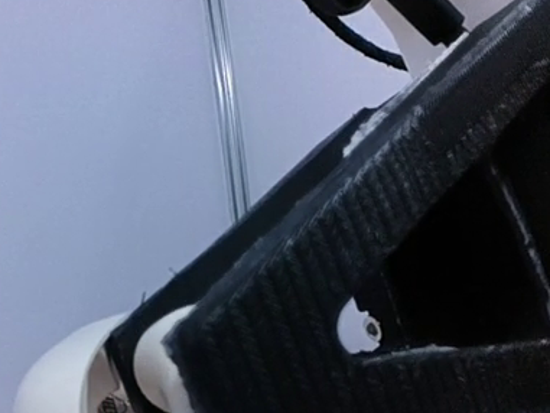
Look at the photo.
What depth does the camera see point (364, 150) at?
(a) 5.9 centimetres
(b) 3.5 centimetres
(a) 5.9 centimetres
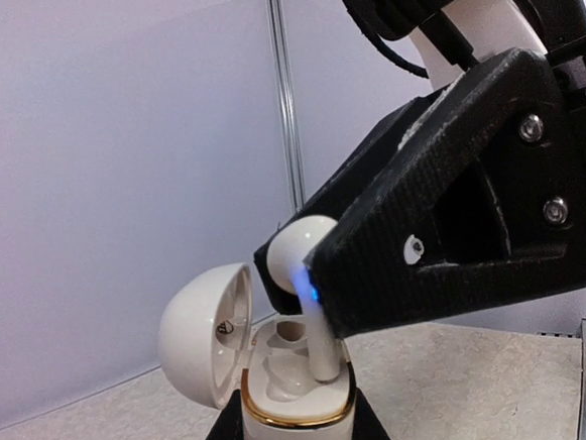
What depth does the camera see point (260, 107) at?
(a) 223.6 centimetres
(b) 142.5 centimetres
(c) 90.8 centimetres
(c) 90.8 centimetres
